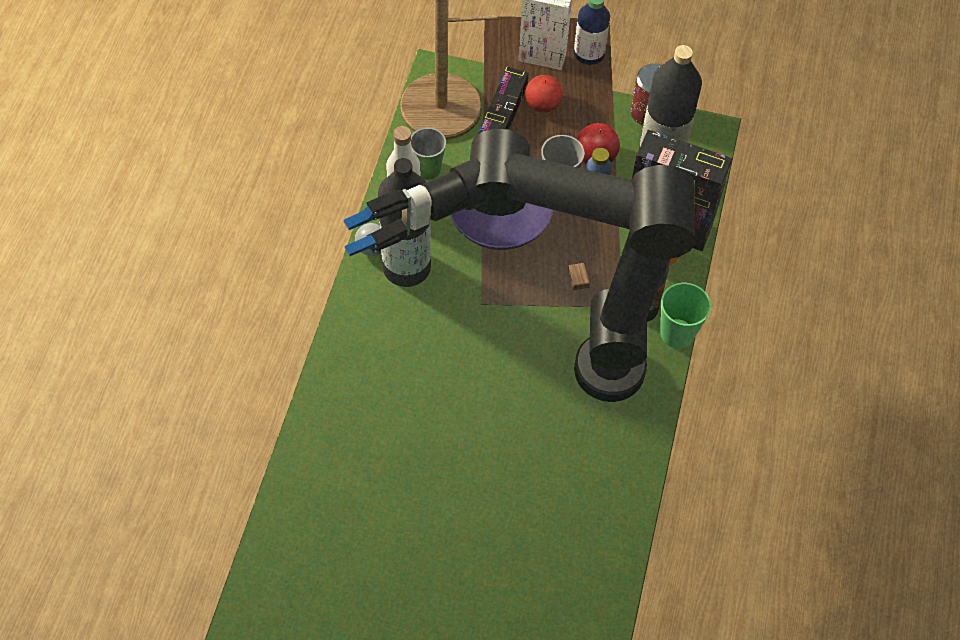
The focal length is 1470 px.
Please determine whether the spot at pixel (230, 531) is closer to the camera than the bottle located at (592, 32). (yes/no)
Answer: no
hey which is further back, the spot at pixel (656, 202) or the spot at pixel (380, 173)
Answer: the spot at pixel (380, 173)
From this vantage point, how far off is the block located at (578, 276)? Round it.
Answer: 265 cm
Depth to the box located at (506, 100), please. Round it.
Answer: 282 cm
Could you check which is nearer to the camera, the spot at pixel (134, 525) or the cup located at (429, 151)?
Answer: the cup located at (429, 151)
